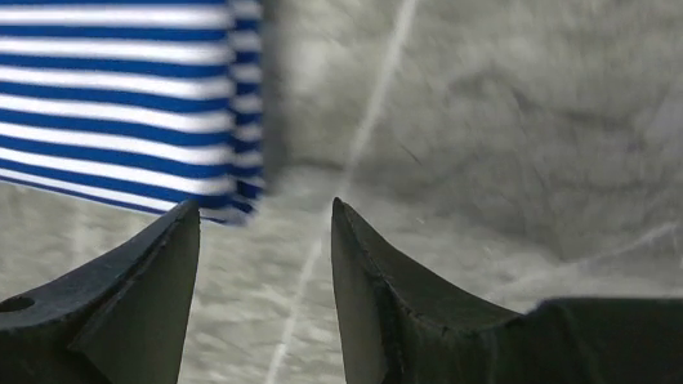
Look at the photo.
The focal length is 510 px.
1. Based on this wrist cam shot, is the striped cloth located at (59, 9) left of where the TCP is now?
yes
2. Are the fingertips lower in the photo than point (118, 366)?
No.
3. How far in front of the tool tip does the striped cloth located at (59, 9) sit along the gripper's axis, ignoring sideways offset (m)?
Estimated 0.051 meters.
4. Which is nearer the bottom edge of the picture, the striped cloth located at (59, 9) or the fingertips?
The fingertips are closer to the bottom edge than the striped cloth located at (59, 9).
